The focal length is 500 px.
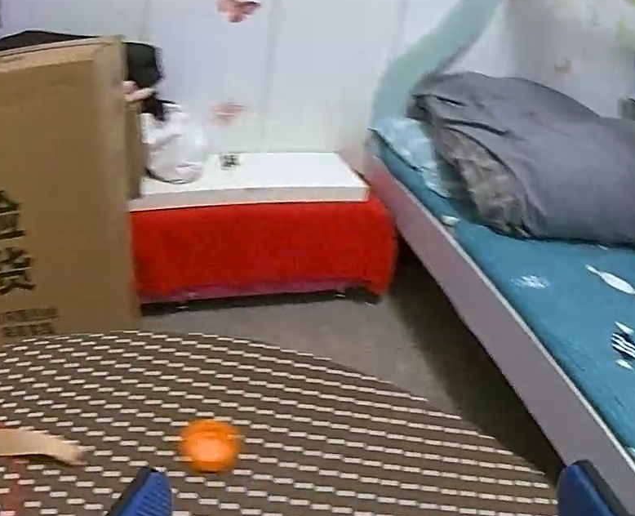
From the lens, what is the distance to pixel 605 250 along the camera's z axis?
1258 millimetres

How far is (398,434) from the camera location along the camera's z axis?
29.2 centimetres

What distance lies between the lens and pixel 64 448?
0.815 ft

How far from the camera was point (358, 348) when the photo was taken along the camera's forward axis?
1442mm

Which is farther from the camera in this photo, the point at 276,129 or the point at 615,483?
the point at 276,129

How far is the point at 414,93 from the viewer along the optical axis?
1608 mm

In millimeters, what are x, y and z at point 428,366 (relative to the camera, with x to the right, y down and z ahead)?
(318, 309, 1398)

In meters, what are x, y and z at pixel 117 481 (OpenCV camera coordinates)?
(-0.114, 0.119, 0.243)

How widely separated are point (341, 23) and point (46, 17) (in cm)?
90.9

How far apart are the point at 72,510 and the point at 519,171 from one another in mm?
1182

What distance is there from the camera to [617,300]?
103.1cm

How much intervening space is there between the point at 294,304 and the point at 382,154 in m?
0.577

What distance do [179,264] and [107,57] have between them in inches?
26.16

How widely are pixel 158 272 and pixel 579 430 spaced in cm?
111.9

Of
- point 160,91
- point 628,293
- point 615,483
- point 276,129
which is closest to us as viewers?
point 615,483

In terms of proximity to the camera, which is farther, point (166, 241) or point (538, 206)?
point (166, 241)

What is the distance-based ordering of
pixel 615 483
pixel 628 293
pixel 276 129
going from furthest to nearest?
pixel 276 129
pixel 628 293
pixel 615 483

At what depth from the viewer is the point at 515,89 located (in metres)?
1.541

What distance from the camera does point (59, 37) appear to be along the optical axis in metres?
1.164

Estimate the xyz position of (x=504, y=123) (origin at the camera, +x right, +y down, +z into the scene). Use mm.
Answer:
(506, -385, 1292)

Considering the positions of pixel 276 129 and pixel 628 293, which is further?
pixel 276 129

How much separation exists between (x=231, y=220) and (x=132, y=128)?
36.7cm

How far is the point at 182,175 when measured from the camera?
4.510 ft
